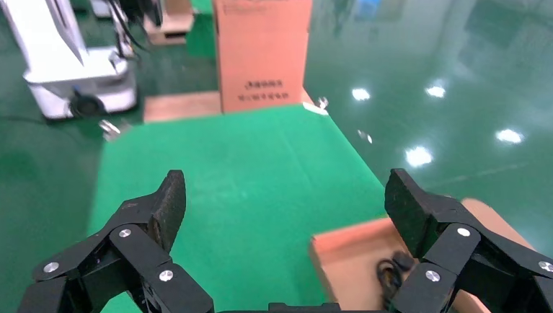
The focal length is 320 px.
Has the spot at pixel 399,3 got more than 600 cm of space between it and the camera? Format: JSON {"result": false}
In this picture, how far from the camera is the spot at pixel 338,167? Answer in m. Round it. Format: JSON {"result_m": 0.73}
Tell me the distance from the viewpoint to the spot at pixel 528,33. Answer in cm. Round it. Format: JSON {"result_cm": 304}
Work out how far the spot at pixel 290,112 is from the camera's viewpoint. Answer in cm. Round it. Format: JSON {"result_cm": 89}
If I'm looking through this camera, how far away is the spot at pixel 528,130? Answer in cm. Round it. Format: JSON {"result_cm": 182}
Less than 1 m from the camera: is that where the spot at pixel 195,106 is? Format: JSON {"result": false}
